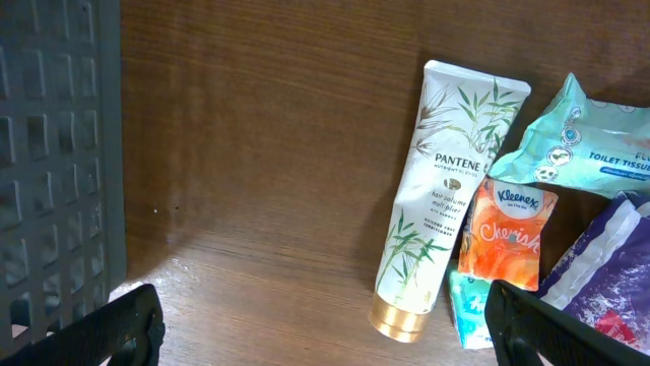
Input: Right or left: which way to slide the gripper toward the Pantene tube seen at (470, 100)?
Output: Right.
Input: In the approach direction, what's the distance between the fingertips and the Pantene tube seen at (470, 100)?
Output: Around 7 inches.
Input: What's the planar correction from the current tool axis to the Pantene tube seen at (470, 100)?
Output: Right by 4 inches, up by 1 inch.
